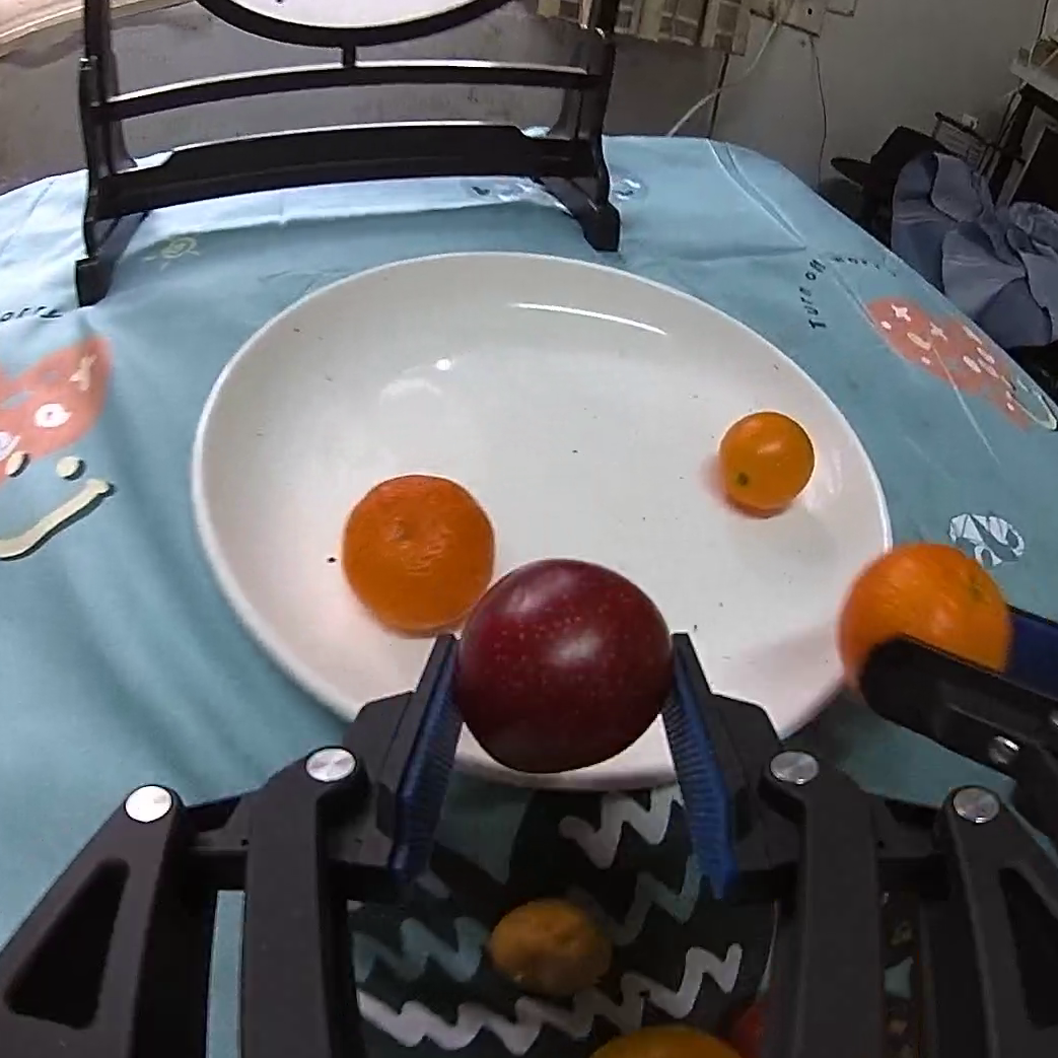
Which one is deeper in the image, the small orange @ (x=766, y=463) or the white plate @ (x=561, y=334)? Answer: white plate
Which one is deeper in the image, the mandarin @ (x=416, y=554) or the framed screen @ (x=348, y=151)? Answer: framed screen
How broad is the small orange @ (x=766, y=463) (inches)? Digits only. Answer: 1.5
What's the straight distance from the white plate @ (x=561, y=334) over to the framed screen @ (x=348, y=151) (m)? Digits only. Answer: 0.217
